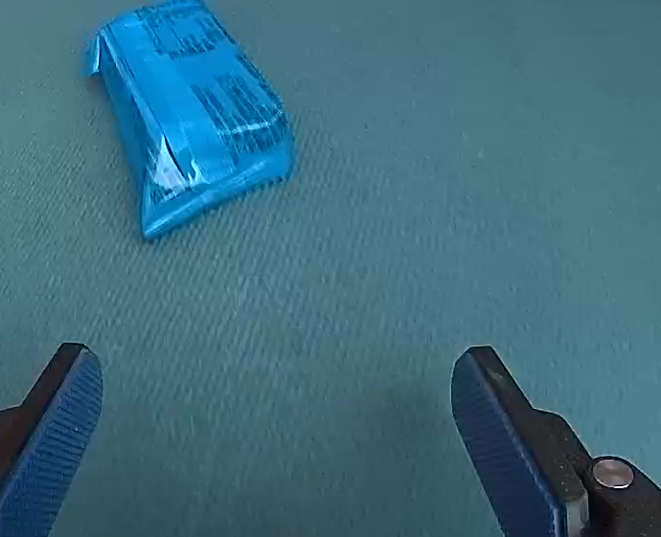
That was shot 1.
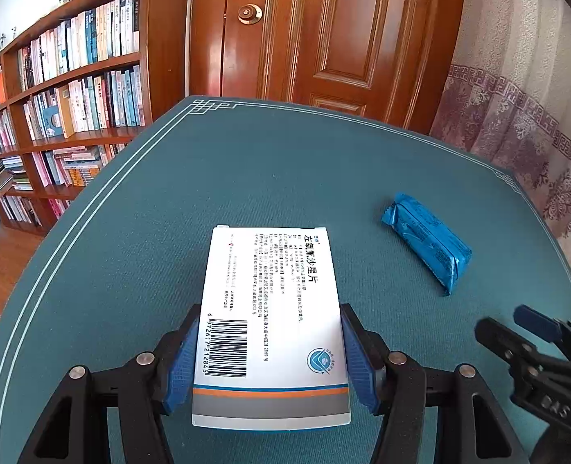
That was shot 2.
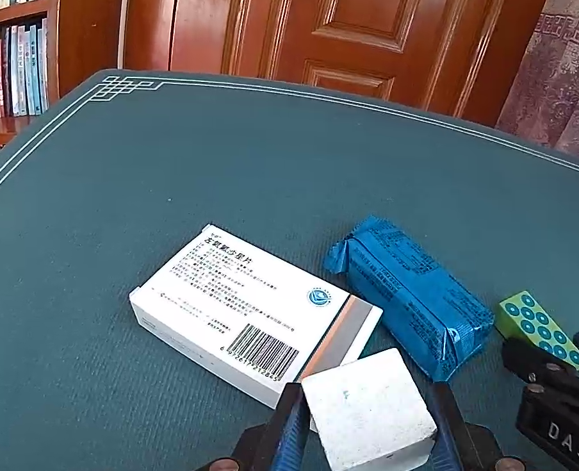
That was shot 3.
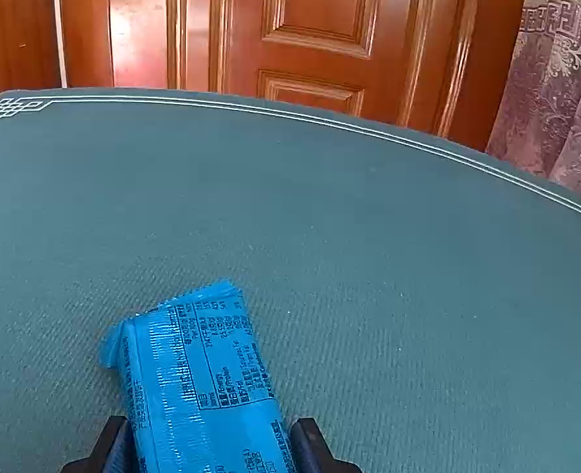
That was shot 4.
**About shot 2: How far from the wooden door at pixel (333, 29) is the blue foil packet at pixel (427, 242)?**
72.6 cm

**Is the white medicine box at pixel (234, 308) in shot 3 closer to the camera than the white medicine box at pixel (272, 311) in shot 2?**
no

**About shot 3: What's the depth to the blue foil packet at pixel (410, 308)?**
17.8 cm

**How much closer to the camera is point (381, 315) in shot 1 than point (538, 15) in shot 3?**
47.0 cm

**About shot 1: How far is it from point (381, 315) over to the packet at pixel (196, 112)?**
7.8 cm

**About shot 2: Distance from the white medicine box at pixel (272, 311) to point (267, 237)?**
4.1 cm

